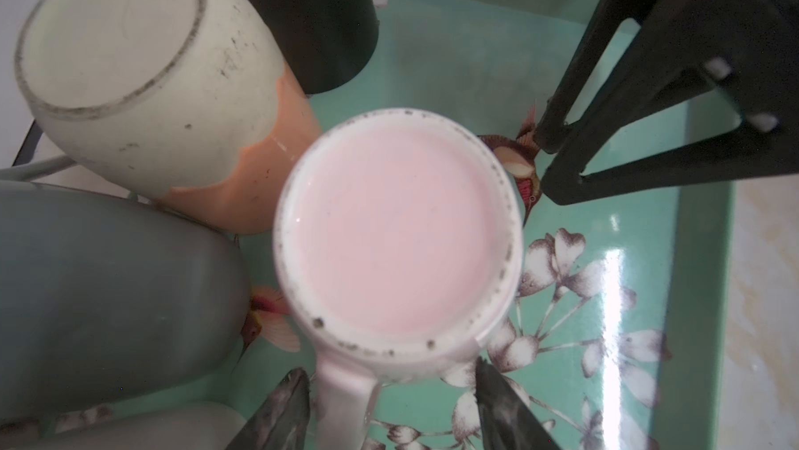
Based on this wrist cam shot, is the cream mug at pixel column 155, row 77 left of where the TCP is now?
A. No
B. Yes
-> B.
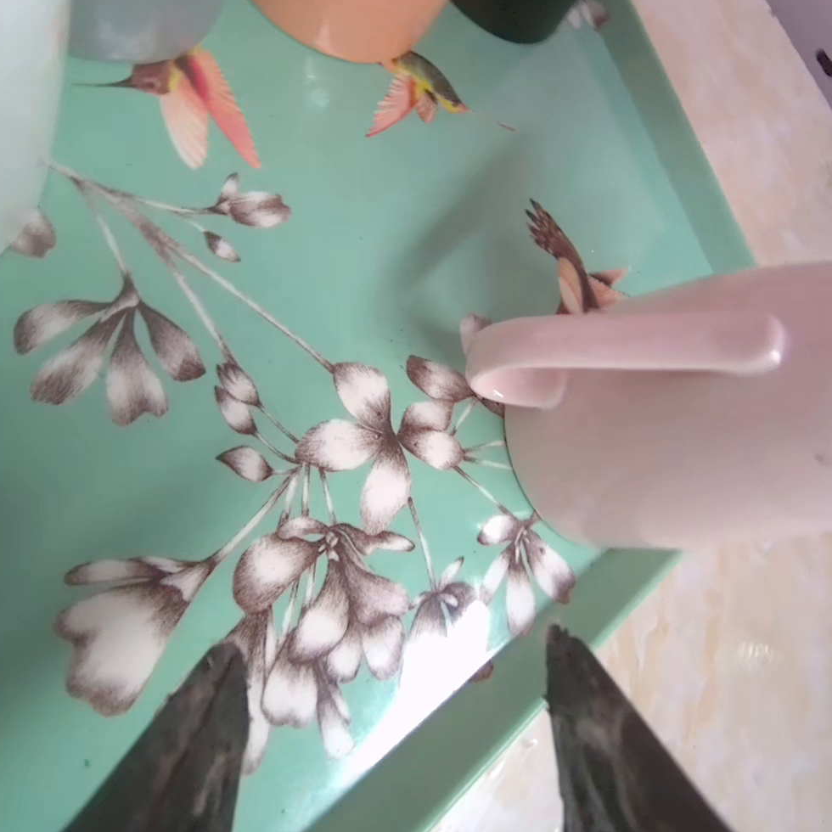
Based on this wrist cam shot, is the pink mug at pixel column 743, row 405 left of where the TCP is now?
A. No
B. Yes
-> A.
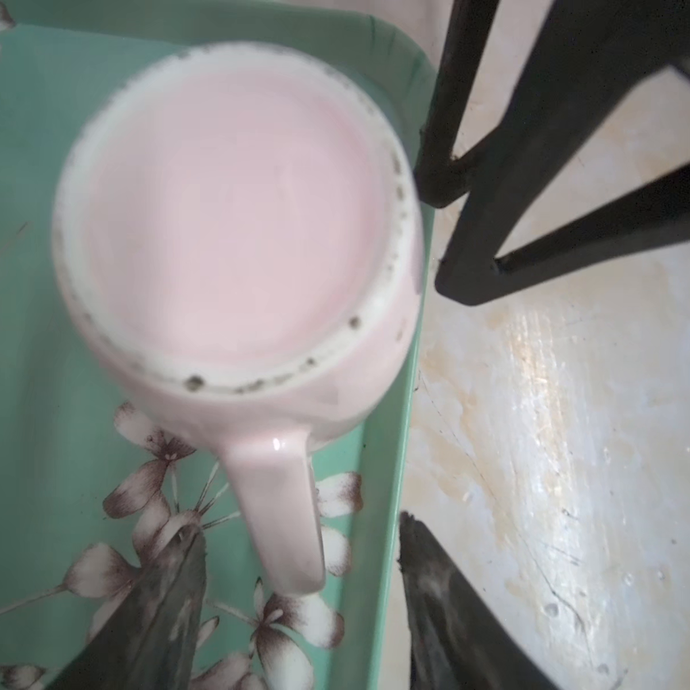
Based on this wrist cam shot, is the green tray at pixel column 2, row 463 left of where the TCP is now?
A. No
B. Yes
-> B.
